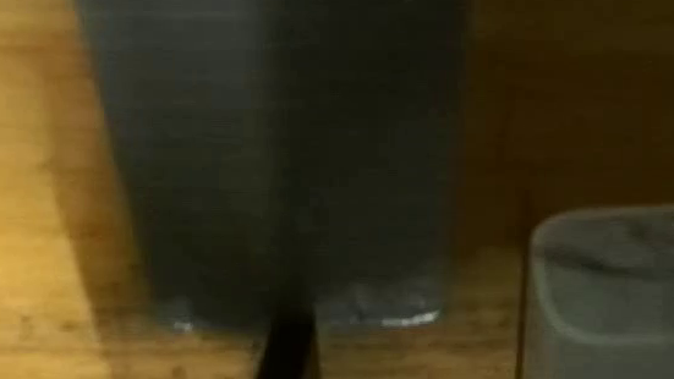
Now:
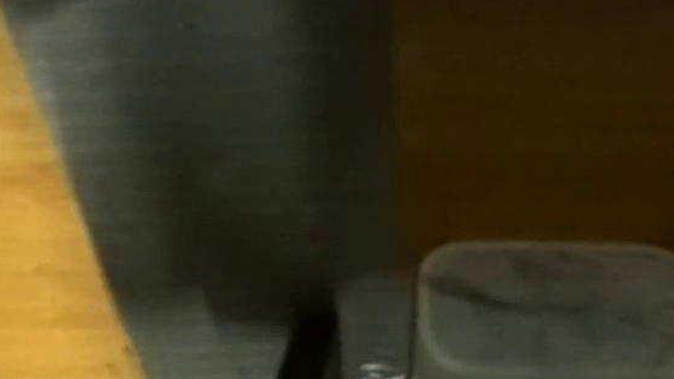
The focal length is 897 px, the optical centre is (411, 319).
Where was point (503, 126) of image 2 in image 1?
[585, 14]
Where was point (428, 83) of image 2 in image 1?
out of view
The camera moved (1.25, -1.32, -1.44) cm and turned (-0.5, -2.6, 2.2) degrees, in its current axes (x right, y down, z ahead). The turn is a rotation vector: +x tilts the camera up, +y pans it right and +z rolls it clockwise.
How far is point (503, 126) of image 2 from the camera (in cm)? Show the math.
In image 1: (585, 14)
Lens distortion: small
Without the rotation = (585, 14) rotated by (0.5, 2.6, -2.2) degrees = (616, -5)
Shift in y = -5 - 126 = -131 px
Pixels from centre = -5 - 319 = -324 px
Depth = (focal length · move down - pixels from centre · move ahead) / shift = (897 · (-1.32) - (-324) · (-1.44)) / (-131) = (-1184.04 - 466.56) / (-131) = -1650.6 / (-131) = 12.6 cm
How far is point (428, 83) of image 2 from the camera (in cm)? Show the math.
In image 1: out of view, so can't triangulate
Depth by eye ≈ 12.0 cm
